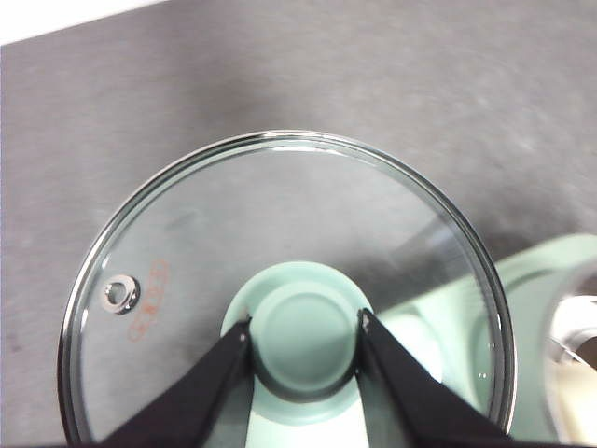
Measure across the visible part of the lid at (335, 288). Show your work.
Physical size ~ 14.9 cm
Endpoints: (74, 288), (500, 288)
Size in pixels = 500 - 74 = 426 px
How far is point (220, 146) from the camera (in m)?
0.159
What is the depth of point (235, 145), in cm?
16.0
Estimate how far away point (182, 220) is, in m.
0.156
